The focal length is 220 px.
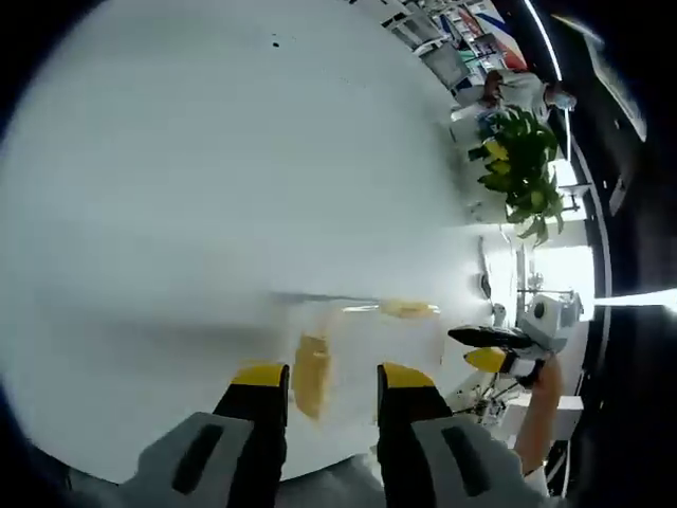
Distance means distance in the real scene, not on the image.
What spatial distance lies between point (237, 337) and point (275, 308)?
0.043 metres

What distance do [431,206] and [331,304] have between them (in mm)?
258

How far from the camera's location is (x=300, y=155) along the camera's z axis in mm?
215

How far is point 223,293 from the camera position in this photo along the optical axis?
164mm

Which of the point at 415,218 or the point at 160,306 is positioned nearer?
the point at 160,306

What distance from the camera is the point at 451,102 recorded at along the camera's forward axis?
1.916 feet

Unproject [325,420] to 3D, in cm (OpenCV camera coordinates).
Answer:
(-1.4, 18.3, 21.0)

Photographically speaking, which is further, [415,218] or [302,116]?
[415,218]

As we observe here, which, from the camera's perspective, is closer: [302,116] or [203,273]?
[203,273]

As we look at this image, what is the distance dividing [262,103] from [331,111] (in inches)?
3.73

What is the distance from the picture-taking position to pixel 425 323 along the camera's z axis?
327 mm

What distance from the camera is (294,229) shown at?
8.16 inches

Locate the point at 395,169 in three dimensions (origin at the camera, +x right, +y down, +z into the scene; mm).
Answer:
(86, -137, 307)

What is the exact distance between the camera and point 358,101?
277 mm

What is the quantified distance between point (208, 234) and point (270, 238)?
0.055 metres

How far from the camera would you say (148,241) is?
0.128m

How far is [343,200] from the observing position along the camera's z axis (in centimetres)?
24.4

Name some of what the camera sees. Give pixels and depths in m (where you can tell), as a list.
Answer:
- white table (212, 191): 0.162 m
- plant (520, 169)
- yellow latch (310, 373)
- clear container (366, 344)
